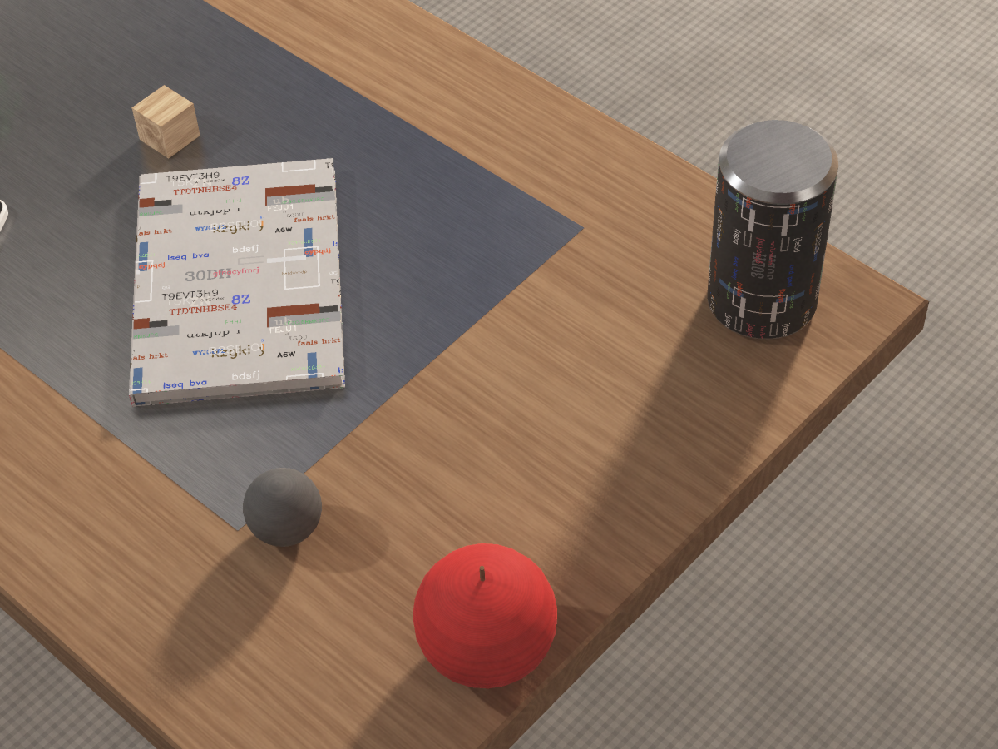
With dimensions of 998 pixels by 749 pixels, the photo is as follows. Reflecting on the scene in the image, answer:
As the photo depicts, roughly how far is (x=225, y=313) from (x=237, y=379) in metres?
0.05

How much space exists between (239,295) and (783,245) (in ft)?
1.08

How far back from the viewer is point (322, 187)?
1.18 meters

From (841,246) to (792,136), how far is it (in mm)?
1170

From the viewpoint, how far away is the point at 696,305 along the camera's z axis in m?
1.12

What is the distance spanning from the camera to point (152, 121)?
3.927 ft

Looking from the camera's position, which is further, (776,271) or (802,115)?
(802,115)

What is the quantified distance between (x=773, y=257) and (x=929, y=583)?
3.047ft

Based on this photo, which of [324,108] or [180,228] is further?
[324,108]

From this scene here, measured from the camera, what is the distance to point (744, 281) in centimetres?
106.3

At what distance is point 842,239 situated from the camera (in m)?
2.19

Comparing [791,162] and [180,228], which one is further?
[180,228]

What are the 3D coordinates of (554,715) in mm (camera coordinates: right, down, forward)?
(54, 331, 1799)

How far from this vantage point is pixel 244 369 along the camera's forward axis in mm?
1083

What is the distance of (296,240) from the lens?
3.767 ft

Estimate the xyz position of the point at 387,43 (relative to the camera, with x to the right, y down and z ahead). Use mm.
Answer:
(-77, -229, 1282)

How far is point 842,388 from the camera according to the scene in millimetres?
1079
